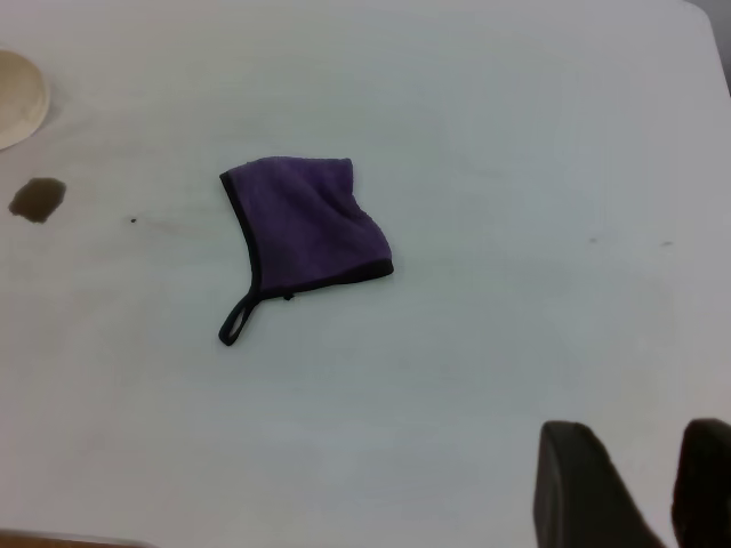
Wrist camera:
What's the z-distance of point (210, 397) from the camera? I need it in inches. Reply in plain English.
About 19.3in.
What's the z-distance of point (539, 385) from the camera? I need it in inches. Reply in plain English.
About 19.7in.
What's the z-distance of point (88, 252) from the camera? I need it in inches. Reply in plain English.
About 21.6in.
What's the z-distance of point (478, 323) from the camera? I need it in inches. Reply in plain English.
About 20.7in.
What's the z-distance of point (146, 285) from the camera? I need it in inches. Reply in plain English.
About 21.1in.
